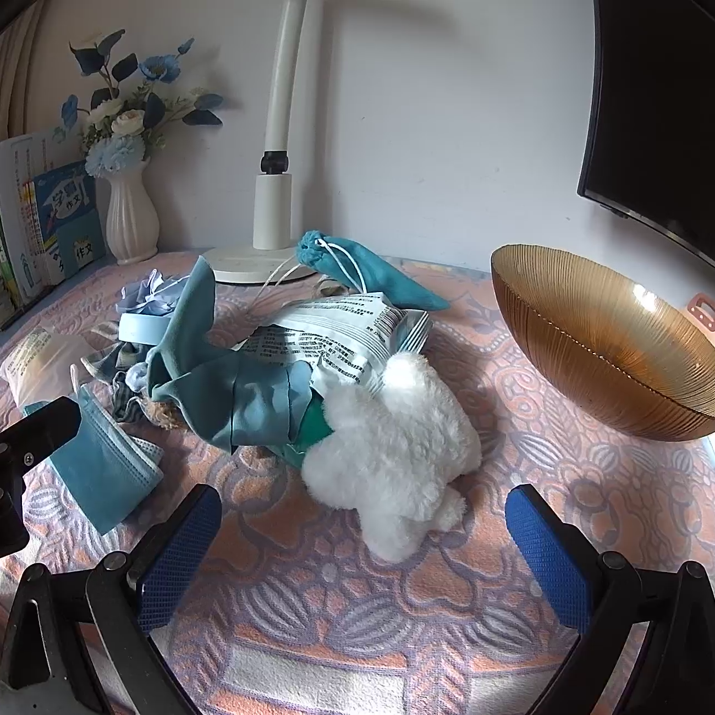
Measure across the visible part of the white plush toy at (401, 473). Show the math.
True size ≈ 7.9 cm
Endpoints: (343, 385), (437, 529)
Apparent size = √((437 − 343)² + (529 − 385)²) = 172 px
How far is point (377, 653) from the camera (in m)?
0.108
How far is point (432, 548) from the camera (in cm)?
14.8
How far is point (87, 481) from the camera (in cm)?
12.6
